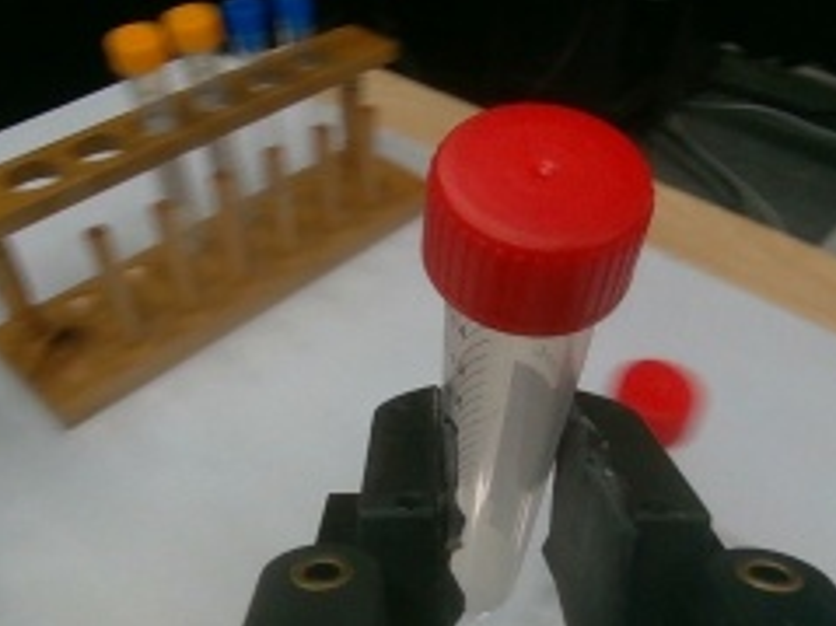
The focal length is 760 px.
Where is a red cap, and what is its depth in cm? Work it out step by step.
Location: (536, 180)
Endpoints: (538, 106), (538, 333)
Size in pixels = 333 - 106 = 227 px
Real size ≈ 1.8 cm
Distance = focal length · real size / size in pixels = 760 · 1.8 / 227 = 6.0 cm
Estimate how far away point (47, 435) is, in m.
0.325
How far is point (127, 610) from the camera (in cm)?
27.2
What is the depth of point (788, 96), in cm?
186.2
